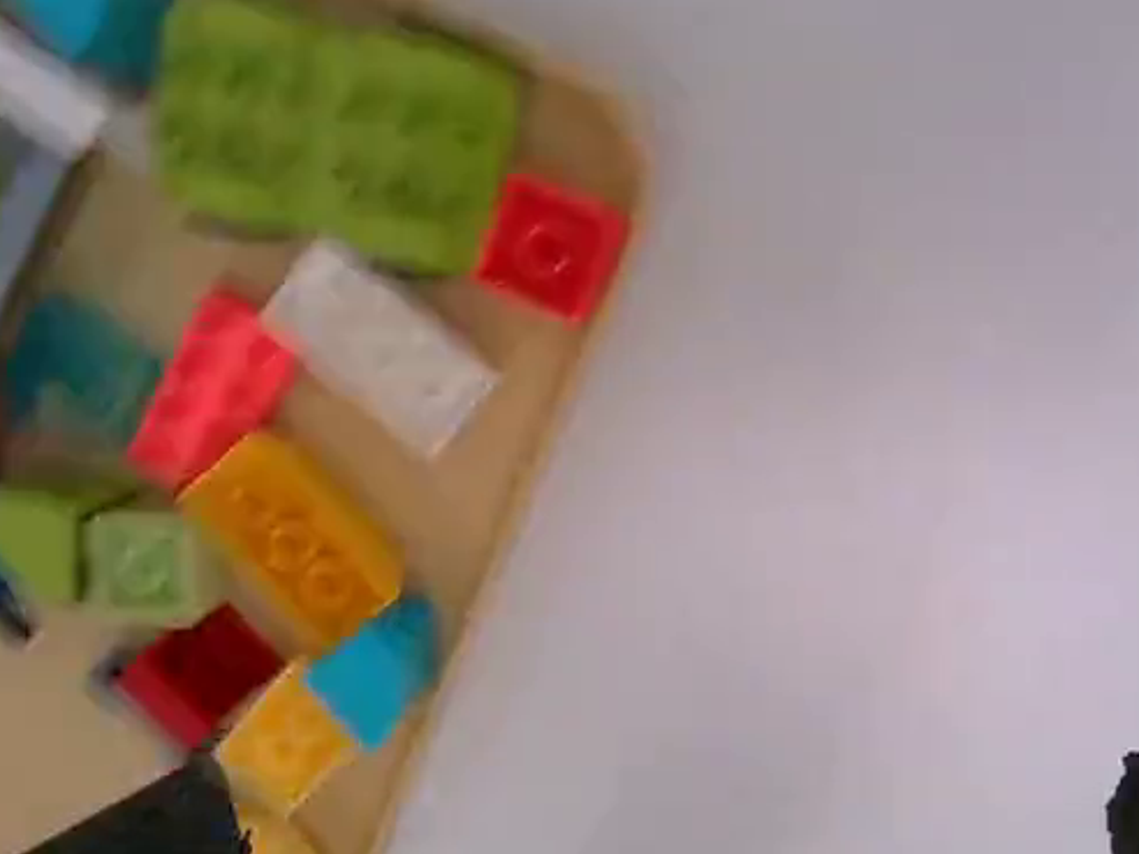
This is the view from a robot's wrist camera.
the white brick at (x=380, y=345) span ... 6.6 cm
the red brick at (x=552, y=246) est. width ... 3.4 cm
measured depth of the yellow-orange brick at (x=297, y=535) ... 27.0 cm
